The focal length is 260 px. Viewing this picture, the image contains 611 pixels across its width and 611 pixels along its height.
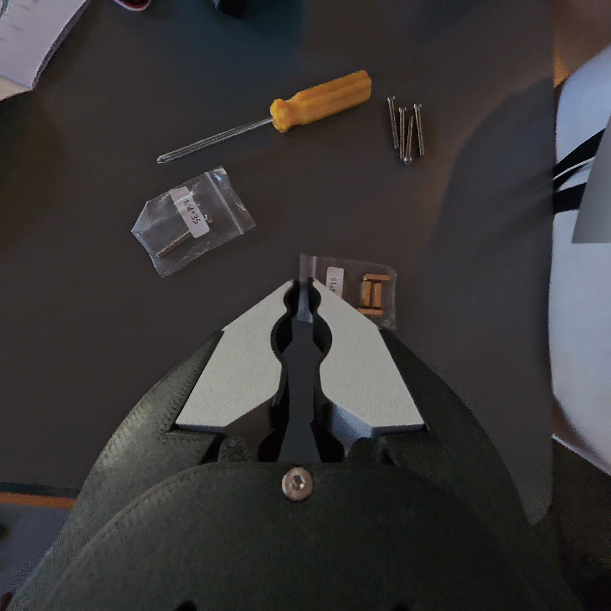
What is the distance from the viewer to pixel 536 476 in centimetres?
15.8

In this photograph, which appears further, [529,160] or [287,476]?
[529,160]

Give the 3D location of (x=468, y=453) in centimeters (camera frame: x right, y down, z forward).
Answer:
(3.7, 3.4, 5.8)

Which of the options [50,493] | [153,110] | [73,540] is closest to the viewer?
[73,540]

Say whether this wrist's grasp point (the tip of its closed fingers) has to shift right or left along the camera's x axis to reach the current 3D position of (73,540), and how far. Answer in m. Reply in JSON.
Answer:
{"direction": "left", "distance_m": 0.041}

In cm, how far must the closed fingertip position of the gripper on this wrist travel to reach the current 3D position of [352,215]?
5.6

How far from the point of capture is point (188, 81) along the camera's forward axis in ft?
0.536

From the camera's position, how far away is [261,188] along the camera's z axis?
0.161 meters

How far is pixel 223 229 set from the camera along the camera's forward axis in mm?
153

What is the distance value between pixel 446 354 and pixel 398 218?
93mm

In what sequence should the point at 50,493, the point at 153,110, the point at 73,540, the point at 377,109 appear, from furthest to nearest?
the point at 50,493, the point at 377,109, the point at 153,110, the point at 73,540

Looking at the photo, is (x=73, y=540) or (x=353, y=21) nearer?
(x=73, y=540)

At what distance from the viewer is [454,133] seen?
18.6 cm

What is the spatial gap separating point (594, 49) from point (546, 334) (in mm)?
255

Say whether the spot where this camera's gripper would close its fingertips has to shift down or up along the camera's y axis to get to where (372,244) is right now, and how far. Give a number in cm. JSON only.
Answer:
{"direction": "up", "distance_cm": 2.5}

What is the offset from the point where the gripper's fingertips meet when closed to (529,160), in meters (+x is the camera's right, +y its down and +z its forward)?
(0.168, -0.094, 0.039)

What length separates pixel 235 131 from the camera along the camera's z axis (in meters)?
0.155

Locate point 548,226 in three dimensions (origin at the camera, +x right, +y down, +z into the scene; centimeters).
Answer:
(17.6, -5.7, 18.6)

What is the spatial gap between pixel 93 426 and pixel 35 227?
0.112 meters

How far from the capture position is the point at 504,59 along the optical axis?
202 millimetres

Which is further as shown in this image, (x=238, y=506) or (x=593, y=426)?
(x=593, y=426)

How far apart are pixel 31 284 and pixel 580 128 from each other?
1.202ft

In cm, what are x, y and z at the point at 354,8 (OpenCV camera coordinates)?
(3.6, -21.9, 18.9)

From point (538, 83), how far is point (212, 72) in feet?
0.818

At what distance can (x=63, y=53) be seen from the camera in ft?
0.510

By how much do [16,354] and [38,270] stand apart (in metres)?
0.045

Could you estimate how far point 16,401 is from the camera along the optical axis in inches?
5.04
